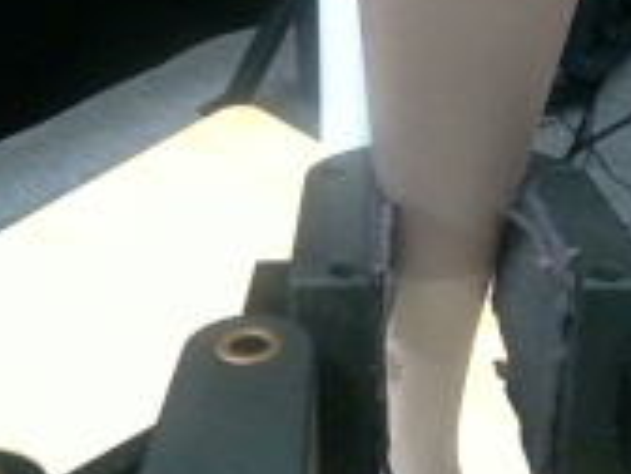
Where along the depth axis is the pale slotted spatula at (448,110), counting from the camera? Round it.
8 centimeters
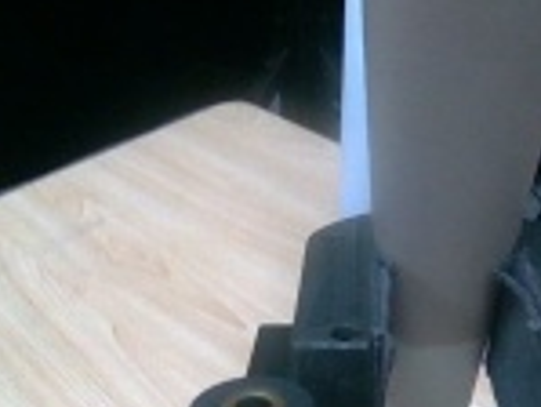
Where along the depth axis is the pale handle at (466,179), counting from the camera? Round it.
8 centimeters
